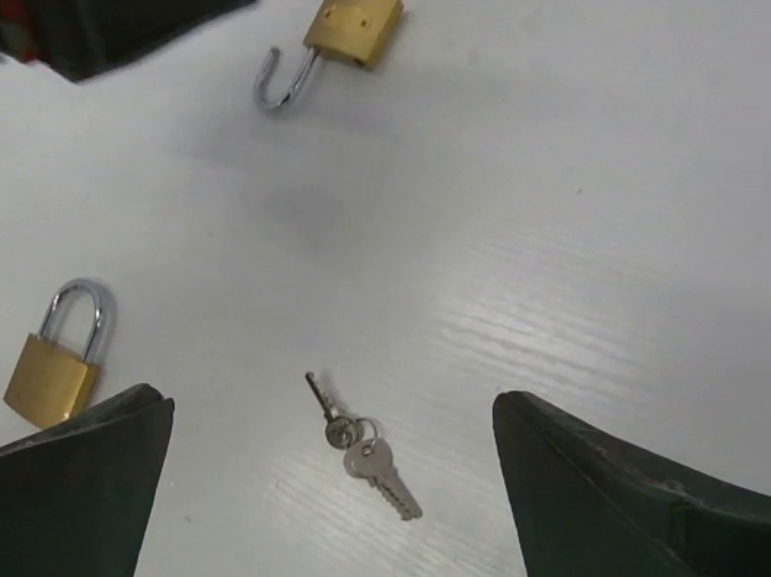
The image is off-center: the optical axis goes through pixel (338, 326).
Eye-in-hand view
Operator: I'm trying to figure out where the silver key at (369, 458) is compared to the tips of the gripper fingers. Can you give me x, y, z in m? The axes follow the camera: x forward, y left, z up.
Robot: (0.130, -0.017, -0.046)
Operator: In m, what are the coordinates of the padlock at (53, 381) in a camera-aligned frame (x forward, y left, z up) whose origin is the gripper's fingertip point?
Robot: (0.221, 0.183, -0.017)
